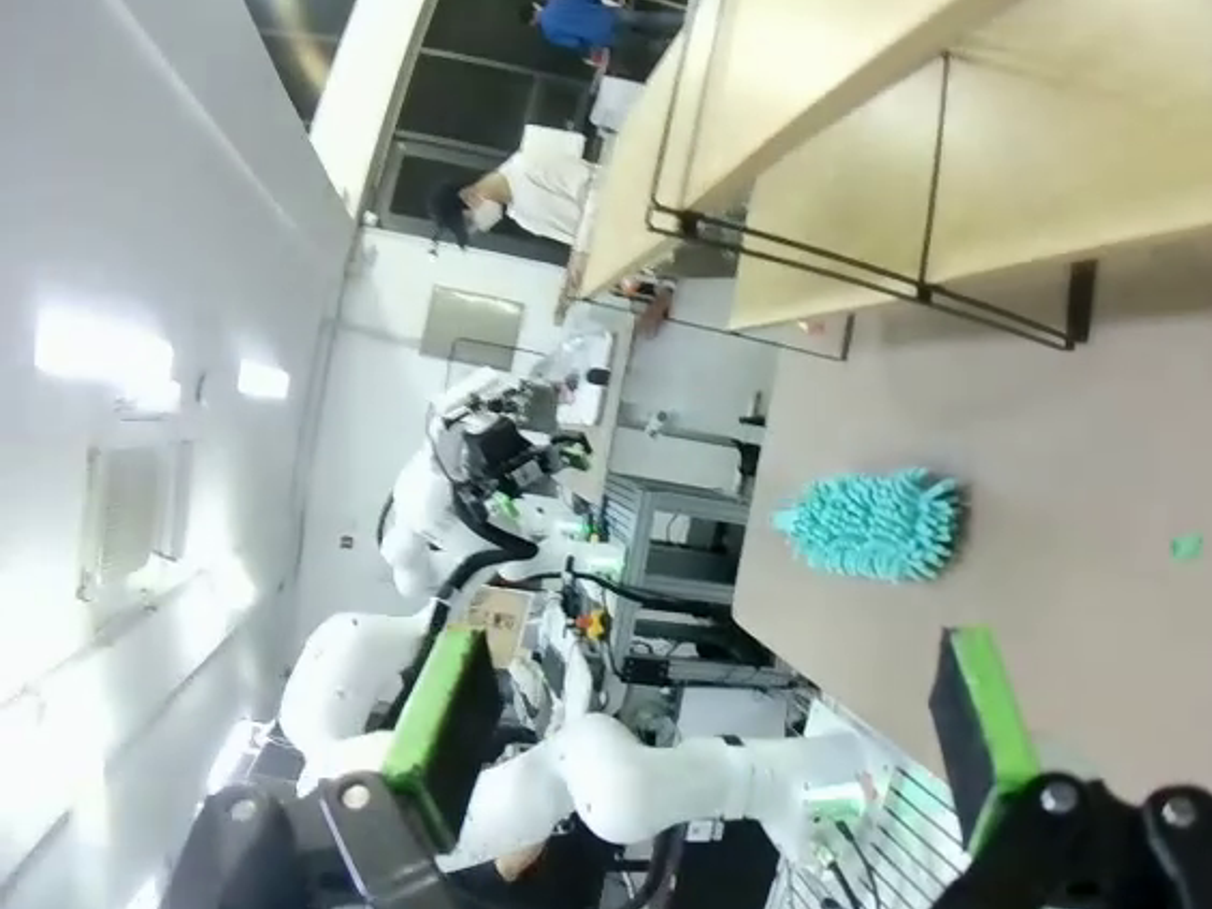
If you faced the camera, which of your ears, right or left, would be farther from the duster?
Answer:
right
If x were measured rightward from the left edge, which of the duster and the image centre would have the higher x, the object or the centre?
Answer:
the object
